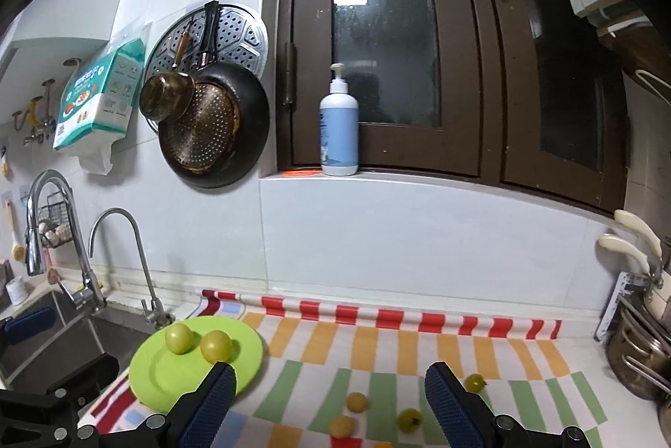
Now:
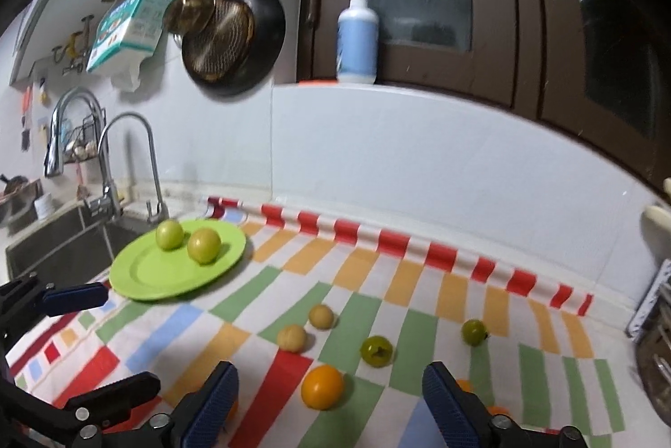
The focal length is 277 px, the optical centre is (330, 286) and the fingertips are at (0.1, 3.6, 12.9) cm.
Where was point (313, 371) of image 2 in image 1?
out of view
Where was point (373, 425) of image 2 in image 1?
out of view
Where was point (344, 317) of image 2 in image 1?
[372, 397]
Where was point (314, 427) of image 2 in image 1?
out of view
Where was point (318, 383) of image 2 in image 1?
out of view
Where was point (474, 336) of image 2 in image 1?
[475, 387]
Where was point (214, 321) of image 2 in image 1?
[263, 423]
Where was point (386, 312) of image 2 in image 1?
[403, 384]
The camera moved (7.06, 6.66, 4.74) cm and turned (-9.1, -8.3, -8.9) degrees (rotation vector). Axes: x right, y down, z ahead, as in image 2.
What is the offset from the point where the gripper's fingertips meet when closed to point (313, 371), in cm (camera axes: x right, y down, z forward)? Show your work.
Match in image 1: out of view, so can't triangulate
Depth by eye ≈ 21.3 cm
Right of the camera ≈ -1.4 cm
Down from the camera ≈ 6.7 cm
Offset = (right, down, depth) - fingertips = (-1.4, 6.7, 21.3) - (0.1, 3.6, 12.9) = (-1.5, 3.1, 8.4) cm
If I closed now, would that point be between the fingertips? no
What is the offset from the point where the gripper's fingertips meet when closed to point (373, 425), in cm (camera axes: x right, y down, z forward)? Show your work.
Match in image 1: out of view, so can't triangulate
Depth by eye ≈ 20.0 cm
Right of the camera ≈ 3.5 cm
Down from the camera ≈ 11.1 cm
Offset = (right, down, depth) - fingertips = (3.5, 11.1, 20.0) - (0.1, 3.6, 12.9) = (3.4, 7.5, 7.1) cm
If I closed now, would that point be between the fingertips? no
